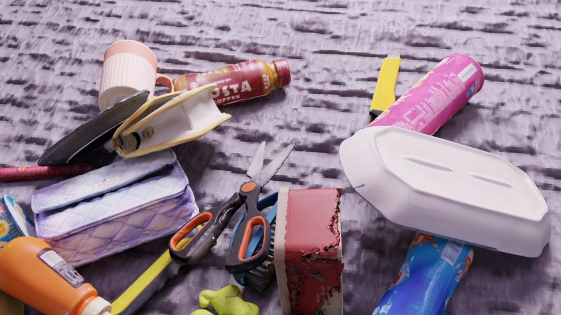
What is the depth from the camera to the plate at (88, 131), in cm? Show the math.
Edges: (39, 165), (149, 93)
Actual span across the view ≈ 17.8 cm
Span in pixels = √((149 - 39)² + (165 - 93)²) = 131 px
Focal length ≈ 560 px
Depth = focal length × actual span / span in pixels = 560 × 17.8 / 131 = 76.1 cm
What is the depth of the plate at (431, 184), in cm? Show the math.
Edges: (340, 161), (550, 217)
Actual span across the view ≈ 24.4 cm
Span in pixels = √((550 - 340)² + (217 - 161)²) = 217 px
Depth = focal length × actual span / span in pixels = 560 × 24.4 / 217 = 63.0 cm
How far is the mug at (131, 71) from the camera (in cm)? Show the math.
Edges: (97, 103), (172, 82)
Actual span across the view ≈ 11.9 cm
Span in pixels = √((172 - 97)² + (103 - 82)²) = 78 px
Depth = focal length × actual span / span in pixels = 560 × 11.9 / 78 = 85.4 cm
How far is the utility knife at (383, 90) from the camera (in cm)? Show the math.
Edges: (391, 54), (374, 118)
Actual span across the view ≈ 9.9 cm
Span in pixels = √((391 - 374)² + (118 - 54)²) = 66 px
Depth = focal length × actual span / span in pixels = 560 × 9.9 / 66 = 84.0 cm
